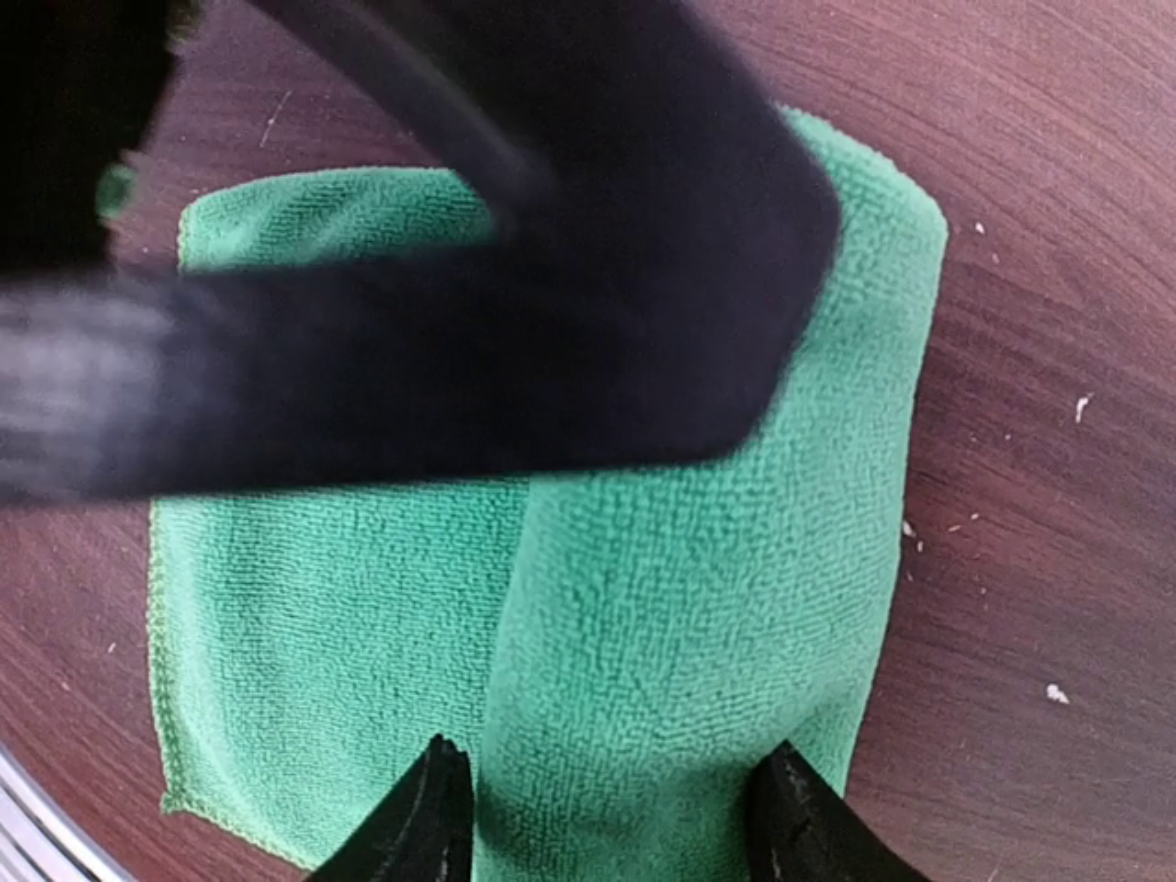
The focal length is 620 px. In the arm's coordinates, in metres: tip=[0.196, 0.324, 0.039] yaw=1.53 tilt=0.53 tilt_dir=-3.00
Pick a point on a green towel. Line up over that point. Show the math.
Green towel: at (618, 638)
Going straight down, the gripper lands at: (607, 771)
Gap right in the image ~ 0.004 m
Gap up in the image ~ 0.026 m
Image right, in the arm's axes = (cos(yaw), sin(yaw)) = (cos(1.53), sin(1.53)) = (0.041, 0.999)
Image up, in the arm's axes = (-sin(yaw), cos(yaw)) = (-0.999, 0.041)
Move = gap right * image right + gap up * image up = 0.004 * (0.041, 0.999) + 0.026 * (-0.999, 0.041) = (-0.026, 0.005) m
Goal = tip + move = (0.196, 0.324) + (-0.026, 0.005) = (0.170, 0.329) m
Distance to move = sqrt((-0.026)**2 + 0.005**2) = 0.026 m
Lined up already (within 0.02 m)? 0.026 >= 0.02, so no
